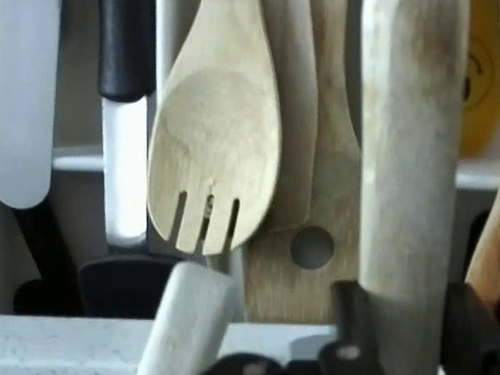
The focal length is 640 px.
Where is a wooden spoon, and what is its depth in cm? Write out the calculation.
Pixel: (415, 118)
Endpoints: (360, 195), (455, 201)
Span in pixels = √((455 - 360)² + (201 - 195)²) = 95 px
True span ≈ 2.3 cm
Depth = focal length × true span / span in pixels = 640 × 2.3 / 95 = 15.5 cm
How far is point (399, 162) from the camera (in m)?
0.153
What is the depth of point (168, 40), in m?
0.281
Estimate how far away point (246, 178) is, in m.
0.269
